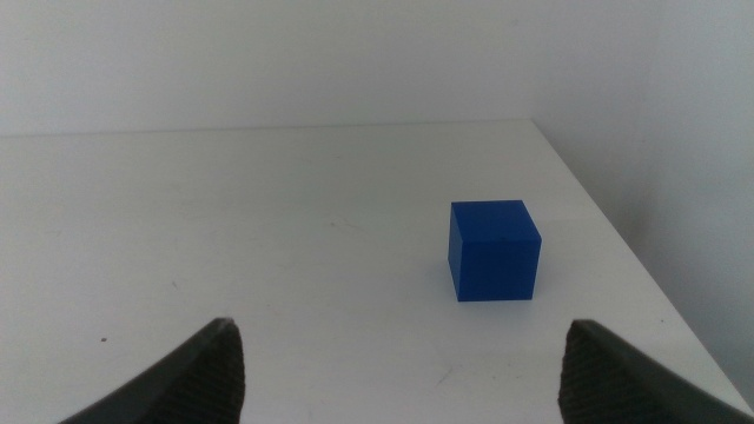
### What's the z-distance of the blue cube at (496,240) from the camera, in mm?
340 millimetres

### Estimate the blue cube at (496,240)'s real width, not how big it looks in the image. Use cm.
6.2 centimetres

